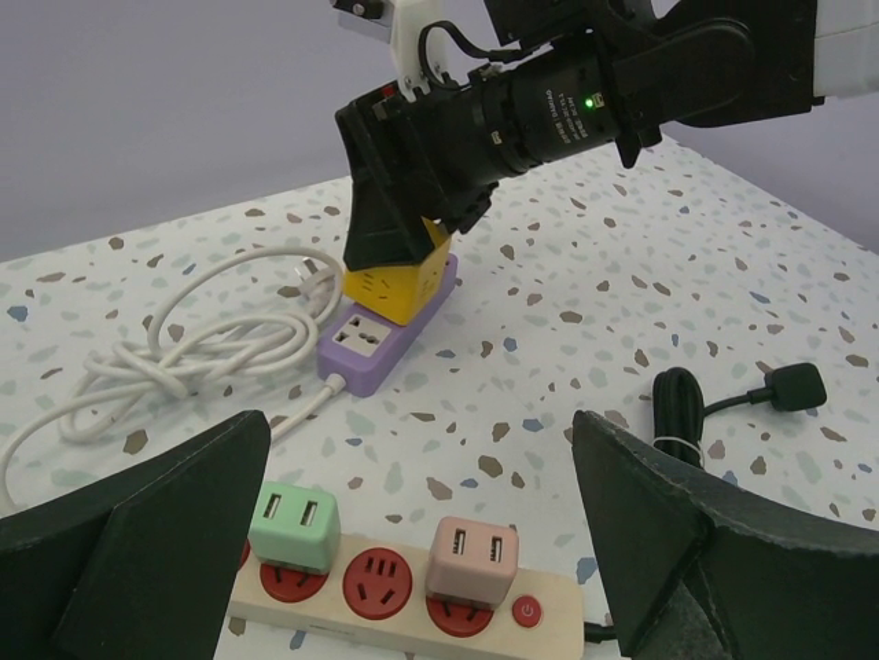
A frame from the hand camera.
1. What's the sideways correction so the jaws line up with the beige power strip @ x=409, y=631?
11mm to the left
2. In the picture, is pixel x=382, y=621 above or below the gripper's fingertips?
below
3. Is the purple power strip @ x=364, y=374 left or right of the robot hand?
left
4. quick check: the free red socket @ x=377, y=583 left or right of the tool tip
left
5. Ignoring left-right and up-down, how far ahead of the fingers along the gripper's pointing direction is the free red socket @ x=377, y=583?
approx. 9mm
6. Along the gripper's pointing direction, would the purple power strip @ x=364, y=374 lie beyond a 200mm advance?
nope
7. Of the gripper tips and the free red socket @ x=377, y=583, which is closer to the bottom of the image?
the free red socket @ x=377, y=583
